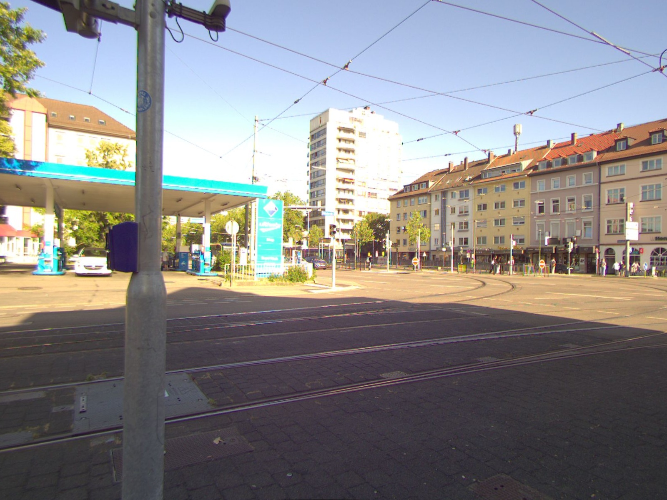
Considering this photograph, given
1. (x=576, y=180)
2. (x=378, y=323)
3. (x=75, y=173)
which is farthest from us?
(x=576, y=180)

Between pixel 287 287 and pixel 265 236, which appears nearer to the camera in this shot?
pixel 287 287

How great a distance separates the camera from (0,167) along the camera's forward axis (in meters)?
17.7

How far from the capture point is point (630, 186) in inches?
2060

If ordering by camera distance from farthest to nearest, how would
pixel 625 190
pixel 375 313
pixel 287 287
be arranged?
pixel 625 190
pixel 287 287
pixel 375 313

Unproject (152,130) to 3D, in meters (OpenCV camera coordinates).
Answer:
(-0.76, -0.48, 1.71)

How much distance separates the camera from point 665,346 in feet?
21.4

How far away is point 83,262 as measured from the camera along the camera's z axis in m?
20.5

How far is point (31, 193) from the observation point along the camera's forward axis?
26035mm

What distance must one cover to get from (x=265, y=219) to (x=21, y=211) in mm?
43301

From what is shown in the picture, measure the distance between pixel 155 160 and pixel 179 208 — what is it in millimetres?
33341

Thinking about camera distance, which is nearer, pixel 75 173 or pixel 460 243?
pixel 75 173

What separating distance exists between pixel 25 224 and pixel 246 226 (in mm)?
24716

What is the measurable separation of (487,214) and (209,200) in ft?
185

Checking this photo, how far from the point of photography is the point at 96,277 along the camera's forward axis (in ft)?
60.8

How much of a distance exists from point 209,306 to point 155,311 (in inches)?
54.5

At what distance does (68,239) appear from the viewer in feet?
177

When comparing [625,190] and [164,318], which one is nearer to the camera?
[164,318]

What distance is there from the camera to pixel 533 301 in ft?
41.4

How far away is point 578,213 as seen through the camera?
189 ft

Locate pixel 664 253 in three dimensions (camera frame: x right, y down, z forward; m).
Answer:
(39.16, 0.38, 49.36)

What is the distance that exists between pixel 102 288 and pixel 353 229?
204 ft

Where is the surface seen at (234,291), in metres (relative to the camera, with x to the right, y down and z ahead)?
(-3.73, 1.49, 15.28)
